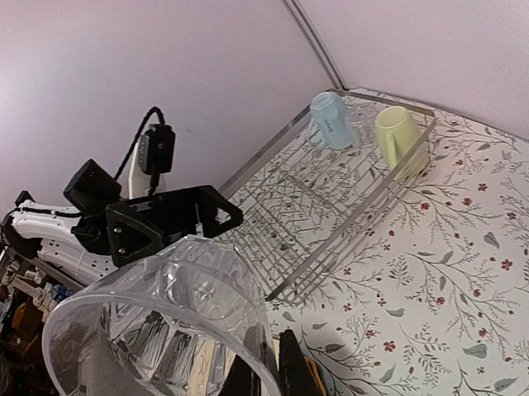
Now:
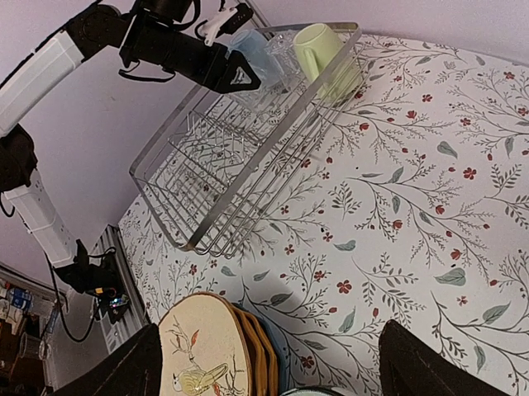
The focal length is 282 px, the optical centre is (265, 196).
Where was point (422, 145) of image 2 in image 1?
[472, 233]
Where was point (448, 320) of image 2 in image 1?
[467, 384]
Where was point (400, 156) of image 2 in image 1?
[452, 240]
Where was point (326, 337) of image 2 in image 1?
[367, 385]
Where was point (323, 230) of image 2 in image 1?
[379, 296]
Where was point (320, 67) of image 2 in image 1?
[398, 152]
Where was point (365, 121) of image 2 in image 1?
[427, 201]
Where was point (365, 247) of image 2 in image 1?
[412, 315]
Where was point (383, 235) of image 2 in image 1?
[427, 308]
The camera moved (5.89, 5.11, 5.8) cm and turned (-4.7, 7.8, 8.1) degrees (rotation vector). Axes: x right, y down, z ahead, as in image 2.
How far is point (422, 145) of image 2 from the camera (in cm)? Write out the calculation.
In image 1: (472, 233)
Lens distortion: too large to triangulate
Depth ~ 32.3 cm
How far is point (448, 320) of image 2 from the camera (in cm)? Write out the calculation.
In image 1: (467, 384)
Lens distortion: too large to triangulate
Depth ~ 21.7 cm
